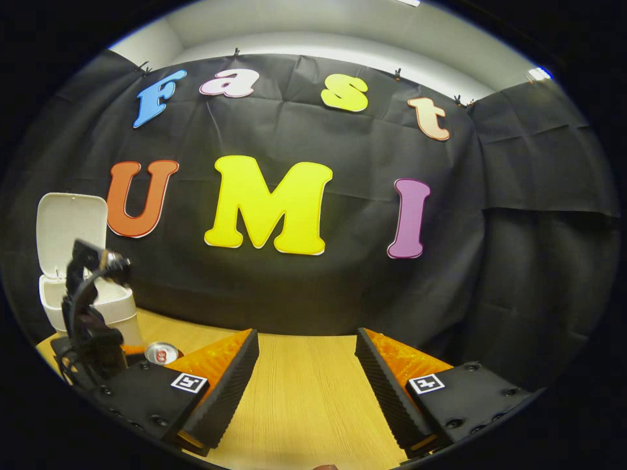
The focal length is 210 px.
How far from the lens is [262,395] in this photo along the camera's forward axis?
313 mm

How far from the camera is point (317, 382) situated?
0.389m

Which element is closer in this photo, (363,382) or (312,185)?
(363,382)

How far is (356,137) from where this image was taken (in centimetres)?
65.1

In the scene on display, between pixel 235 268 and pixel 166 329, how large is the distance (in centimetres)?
35.6

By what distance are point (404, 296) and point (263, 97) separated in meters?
0.982

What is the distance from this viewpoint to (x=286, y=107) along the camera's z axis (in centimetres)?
62.1

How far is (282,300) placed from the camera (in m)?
0.601

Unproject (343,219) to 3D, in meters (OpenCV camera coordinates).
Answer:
(0.089, -0.054, 0.615)

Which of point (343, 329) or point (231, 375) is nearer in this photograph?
point (231, 375)

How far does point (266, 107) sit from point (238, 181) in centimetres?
34.7

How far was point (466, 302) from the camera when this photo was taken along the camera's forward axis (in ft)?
2.178

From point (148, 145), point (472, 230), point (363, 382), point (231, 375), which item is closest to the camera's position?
point (231, 375)

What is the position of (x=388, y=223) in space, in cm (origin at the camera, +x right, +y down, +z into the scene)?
(24.1, -4.3, 63.7)

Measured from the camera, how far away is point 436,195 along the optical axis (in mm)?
677

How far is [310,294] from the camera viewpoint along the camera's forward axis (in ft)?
1.999

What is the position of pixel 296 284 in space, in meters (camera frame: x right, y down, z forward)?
(-0.049, 0.164, 0.597)

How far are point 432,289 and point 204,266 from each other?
79.8 cm

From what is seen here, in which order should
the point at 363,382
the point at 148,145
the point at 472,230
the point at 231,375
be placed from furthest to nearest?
1. the point at 472,230
2. the point at 148,145
3. the point at 363,382
4. the point at 231,375

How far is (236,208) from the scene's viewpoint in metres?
0.567

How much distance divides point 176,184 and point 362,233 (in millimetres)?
614

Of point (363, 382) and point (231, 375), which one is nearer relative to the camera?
point (231, 375)

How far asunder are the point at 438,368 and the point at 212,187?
2.161ft
